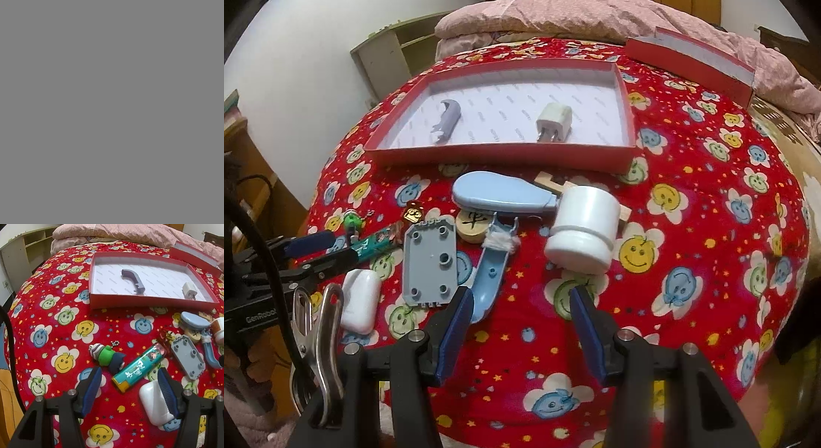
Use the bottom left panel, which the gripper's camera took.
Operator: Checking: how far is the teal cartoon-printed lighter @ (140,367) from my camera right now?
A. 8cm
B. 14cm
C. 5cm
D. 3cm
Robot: B
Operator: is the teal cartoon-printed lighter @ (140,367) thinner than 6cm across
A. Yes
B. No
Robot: A
